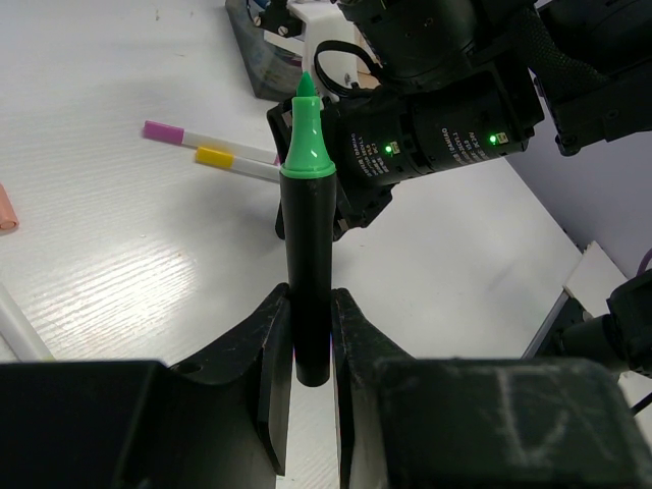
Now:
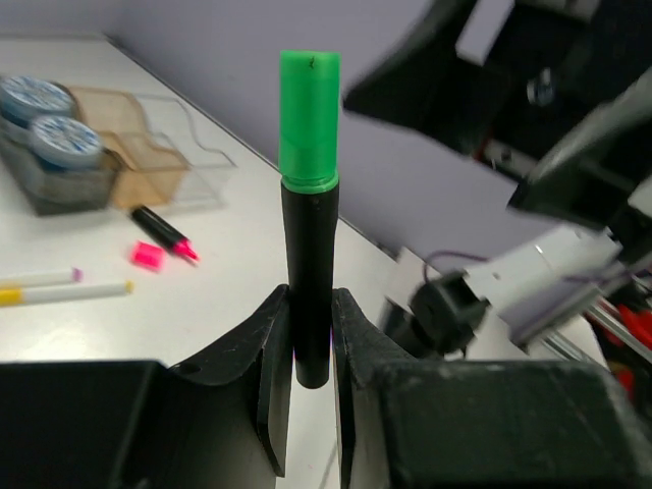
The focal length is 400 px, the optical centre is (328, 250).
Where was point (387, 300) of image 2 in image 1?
[566, 292]
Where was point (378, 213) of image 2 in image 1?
[576, 195]
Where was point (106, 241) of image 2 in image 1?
hidden
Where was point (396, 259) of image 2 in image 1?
[581, 253]
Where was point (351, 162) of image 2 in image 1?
hidden
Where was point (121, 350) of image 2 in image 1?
hidden
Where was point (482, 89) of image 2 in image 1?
out of view
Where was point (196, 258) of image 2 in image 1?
hidden
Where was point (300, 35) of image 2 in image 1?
out of view
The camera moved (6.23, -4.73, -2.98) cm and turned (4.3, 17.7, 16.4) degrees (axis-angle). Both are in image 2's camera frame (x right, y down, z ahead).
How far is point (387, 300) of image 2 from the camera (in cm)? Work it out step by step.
Same point in image 1: (566, 292)
Lens distortion: small
Corrected for the turn = (566, 292) rotated by (-4.3, -17.7, -16.4) degrees = (429, 271)
Shift in x = 429 − 387 = 42 px
Pixels from centre = 429 − 328 = 101 px
Depth = (focal length × move right − pixels from centre × move ahead) ÷ shift = (400 × 6.23 − 101 × (-2.98)) ÷ 42 = (2492 − (-300.98)) ÷ 42 = 2792.98 ÷ 42 = 66.5 cm
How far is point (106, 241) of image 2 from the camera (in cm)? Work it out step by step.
Same point in image 1: hidden, so can't triangulate
Depth ≈ 43.3 cm
